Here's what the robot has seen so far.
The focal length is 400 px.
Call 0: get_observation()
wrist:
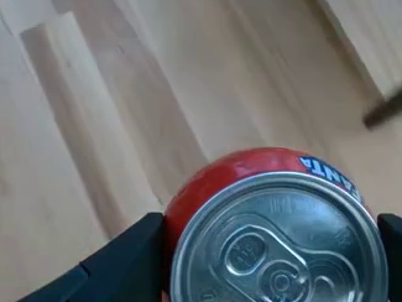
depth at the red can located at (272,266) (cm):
9.1
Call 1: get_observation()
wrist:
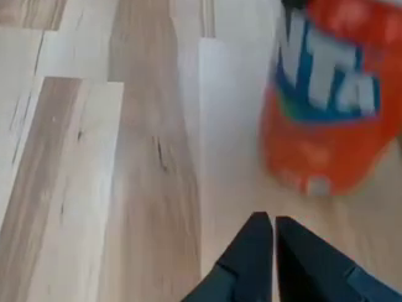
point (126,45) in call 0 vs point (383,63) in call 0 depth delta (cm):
7.0
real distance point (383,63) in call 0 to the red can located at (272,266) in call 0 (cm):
20.2
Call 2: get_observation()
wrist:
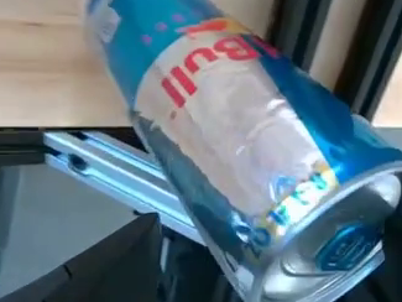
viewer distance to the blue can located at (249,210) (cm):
8.4
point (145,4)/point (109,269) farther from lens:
point (145,4)
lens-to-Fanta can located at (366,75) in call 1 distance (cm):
12.9
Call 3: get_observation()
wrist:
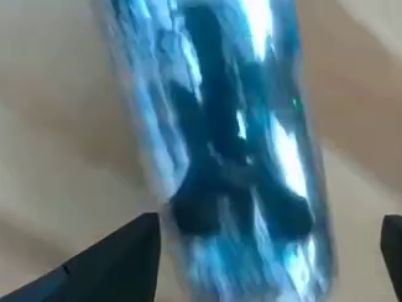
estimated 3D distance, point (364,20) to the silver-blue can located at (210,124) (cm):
8.0
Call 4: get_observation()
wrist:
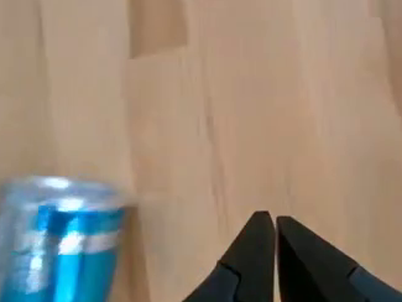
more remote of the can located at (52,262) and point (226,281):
can located at (52,262)
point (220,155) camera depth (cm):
17.6
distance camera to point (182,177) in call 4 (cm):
18.3
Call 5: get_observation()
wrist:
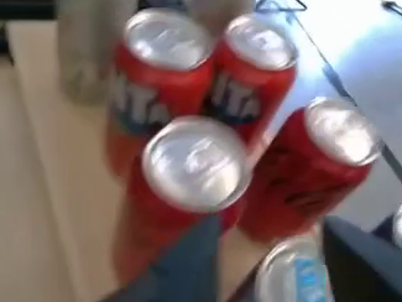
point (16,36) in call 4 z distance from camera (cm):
22.9
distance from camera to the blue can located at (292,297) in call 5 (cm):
15.5
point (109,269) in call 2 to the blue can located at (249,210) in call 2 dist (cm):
3.0
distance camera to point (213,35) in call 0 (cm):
31.0
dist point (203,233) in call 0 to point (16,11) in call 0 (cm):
30.9
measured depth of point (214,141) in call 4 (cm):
17.8
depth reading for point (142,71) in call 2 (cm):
12.2
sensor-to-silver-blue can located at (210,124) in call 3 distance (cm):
9.8
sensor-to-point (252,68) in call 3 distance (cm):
9.5
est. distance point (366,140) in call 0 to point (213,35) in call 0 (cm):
14.0
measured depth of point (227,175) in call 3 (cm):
10.1
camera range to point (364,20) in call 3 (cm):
13.9
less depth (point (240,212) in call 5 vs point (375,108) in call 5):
point (240,212) in call 5
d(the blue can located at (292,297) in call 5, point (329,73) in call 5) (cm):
211.9
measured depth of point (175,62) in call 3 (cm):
9.5
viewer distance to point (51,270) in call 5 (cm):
31.7
